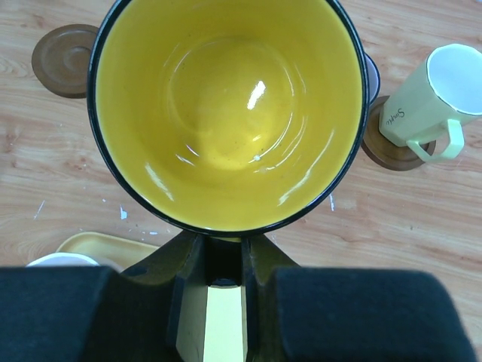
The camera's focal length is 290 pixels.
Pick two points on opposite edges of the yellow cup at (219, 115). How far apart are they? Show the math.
Actual size ≈ 8.6 cm
Opposite edges: (98, 115), (359, 115)
Apparent size = 359 − 98 = 261 px
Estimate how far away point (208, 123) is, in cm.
13.0
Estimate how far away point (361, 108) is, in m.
0.098
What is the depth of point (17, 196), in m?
0.332
